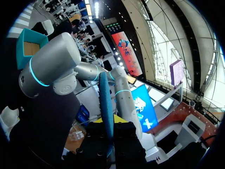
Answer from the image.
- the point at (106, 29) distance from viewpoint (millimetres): 5419
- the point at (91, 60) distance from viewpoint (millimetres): 3154
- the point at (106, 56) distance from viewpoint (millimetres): 6434
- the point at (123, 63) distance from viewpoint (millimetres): 6607
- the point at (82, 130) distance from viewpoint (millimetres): 1648
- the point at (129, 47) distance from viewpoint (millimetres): 5901
